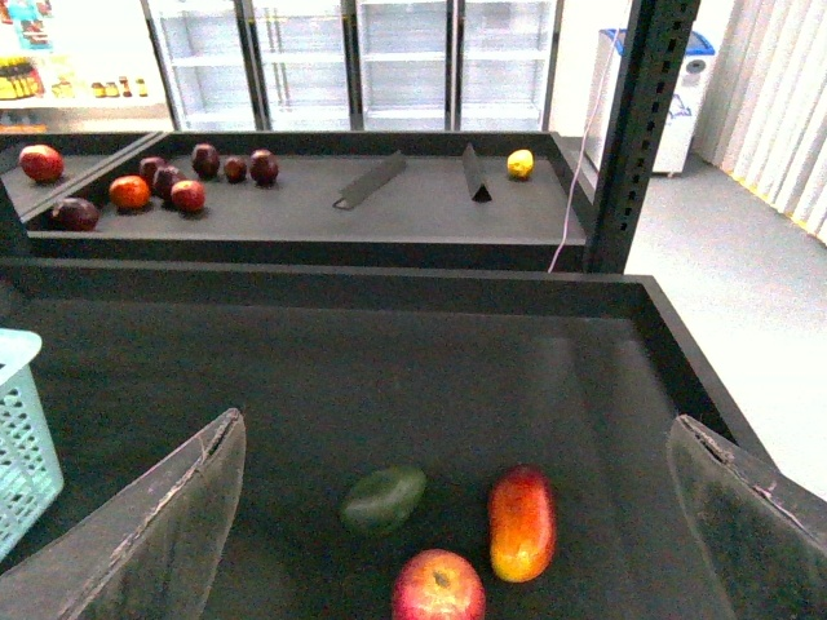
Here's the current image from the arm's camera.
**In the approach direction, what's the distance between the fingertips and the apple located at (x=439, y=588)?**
0.171 m

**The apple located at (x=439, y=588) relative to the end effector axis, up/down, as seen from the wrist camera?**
0.327 m down

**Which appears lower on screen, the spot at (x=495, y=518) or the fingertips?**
the spot at (x=495, y=518)

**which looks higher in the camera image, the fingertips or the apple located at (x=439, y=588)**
the fingertips

